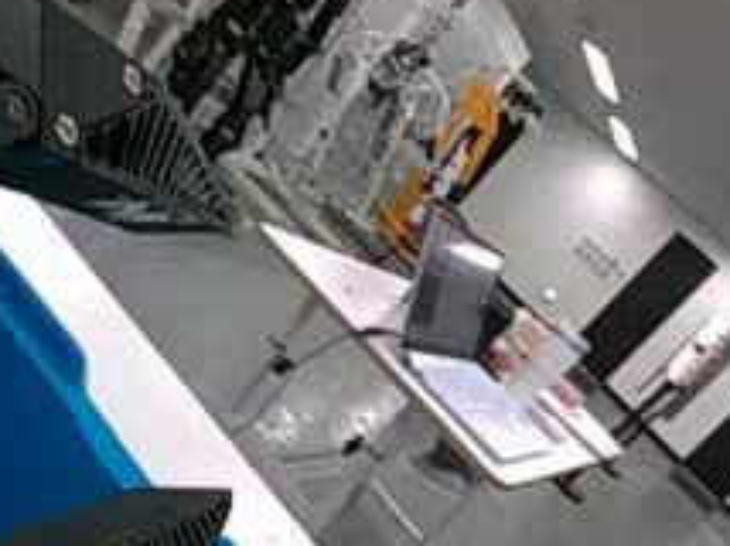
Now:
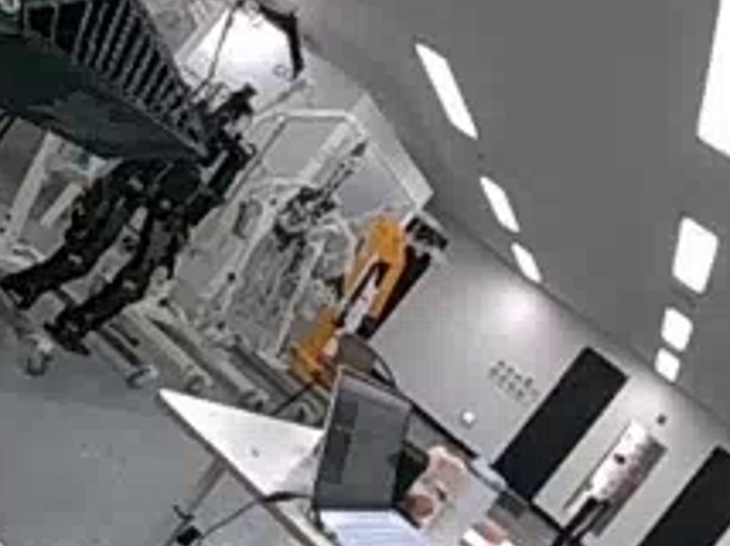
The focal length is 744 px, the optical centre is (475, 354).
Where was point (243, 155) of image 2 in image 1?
[341, 0]
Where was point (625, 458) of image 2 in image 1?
[705, 348]
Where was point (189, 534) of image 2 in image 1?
[282, 363]
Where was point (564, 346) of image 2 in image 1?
[654, 228]
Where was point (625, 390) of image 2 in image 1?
[713, 280]
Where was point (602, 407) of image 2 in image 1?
[686, 295]
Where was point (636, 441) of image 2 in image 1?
[718, 332]
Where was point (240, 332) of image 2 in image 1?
[330, 191]
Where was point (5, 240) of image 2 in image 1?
hidden
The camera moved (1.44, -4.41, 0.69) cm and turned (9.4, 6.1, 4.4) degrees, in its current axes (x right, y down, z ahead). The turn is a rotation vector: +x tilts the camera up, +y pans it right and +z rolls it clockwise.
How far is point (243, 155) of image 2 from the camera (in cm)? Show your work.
Same point in image 1: (341, 0)
Lens distortion: small
With the camera's turn undone = (341, 0) rotated by (-9.4, -6.1, -4.4) degrees = (246, 147)
Disparity in y = 147 − 155 = -8 px, too small to triangulate
Depth ≈ 333.3 cm
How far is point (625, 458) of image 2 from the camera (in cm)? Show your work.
Same point in image 1: (705, 348)
Lens distortion: small
With the camera's turn undone = (705, 348) rotated by (-9.4, -6.1, -4.4) degrees = (626, 455)
Disparity in y = 455 − 458 = -3 px, too small to triangulate
Depth ≈ 857.1 cm
